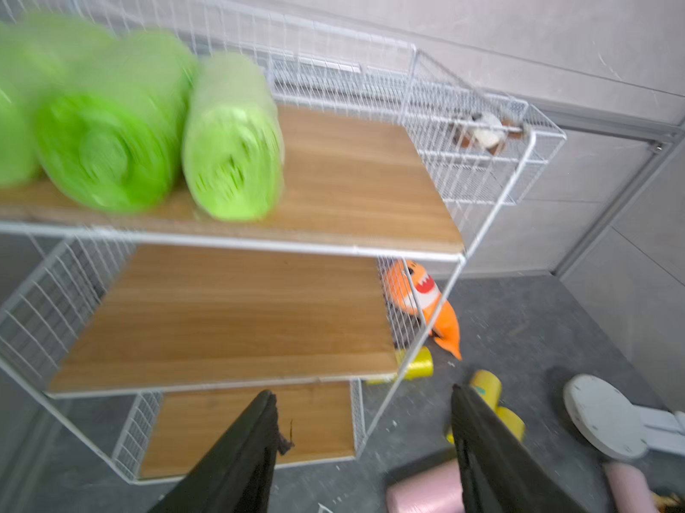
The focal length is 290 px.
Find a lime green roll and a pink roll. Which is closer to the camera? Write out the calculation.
Lime green roll: at (233, 140), depth ≈ 13.0 cm
Pink roll: at (627, 479), depth ≈ 45.7 cm
Depths: 13.0 < 45.7
Answer: lime green roll
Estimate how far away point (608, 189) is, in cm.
73.1
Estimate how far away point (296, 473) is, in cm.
41.4
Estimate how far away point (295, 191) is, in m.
0.19
